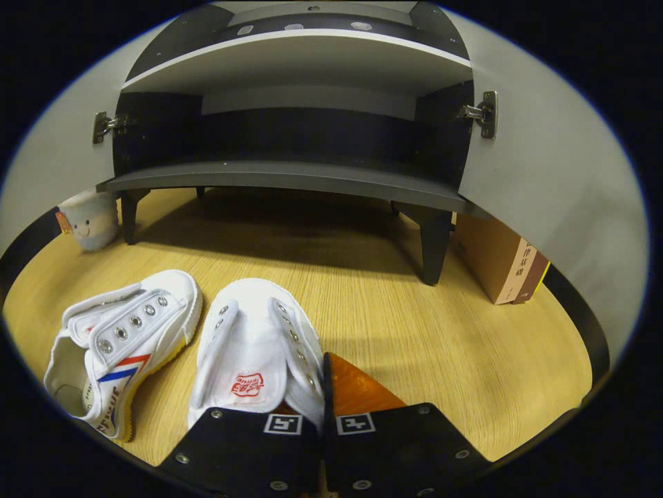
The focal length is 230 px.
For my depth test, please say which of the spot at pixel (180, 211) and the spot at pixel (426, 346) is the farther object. The spot at pixel (180, 211).
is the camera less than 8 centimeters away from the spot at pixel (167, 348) No.
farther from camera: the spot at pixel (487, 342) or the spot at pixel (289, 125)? The spot at pixel (289, 125).
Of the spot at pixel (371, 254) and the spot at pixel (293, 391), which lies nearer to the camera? The spot at pixel (293, 391).
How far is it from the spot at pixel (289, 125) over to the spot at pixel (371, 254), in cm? 34.0 centimeters.
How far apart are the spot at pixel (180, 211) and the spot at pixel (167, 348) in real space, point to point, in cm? 37.4 centimeters.
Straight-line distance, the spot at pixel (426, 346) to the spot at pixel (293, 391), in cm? 15.7 centimeters.
